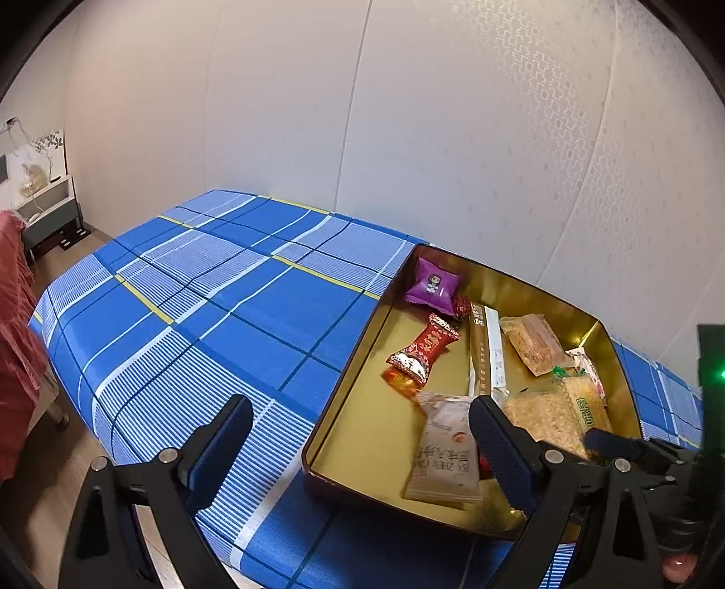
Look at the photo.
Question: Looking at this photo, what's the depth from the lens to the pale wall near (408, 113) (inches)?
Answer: 13.6 inches

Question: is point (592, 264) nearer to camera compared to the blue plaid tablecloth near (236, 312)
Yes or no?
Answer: No

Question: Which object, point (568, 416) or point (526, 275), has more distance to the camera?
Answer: Point (526, 275)

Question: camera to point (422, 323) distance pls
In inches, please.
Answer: 11.2 inches

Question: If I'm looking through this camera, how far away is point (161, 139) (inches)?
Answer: 20.8 inches

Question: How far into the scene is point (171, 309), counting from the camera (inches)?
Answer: 9.3 inches

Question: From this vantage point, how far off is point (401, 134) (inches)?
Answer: 14.6 inches

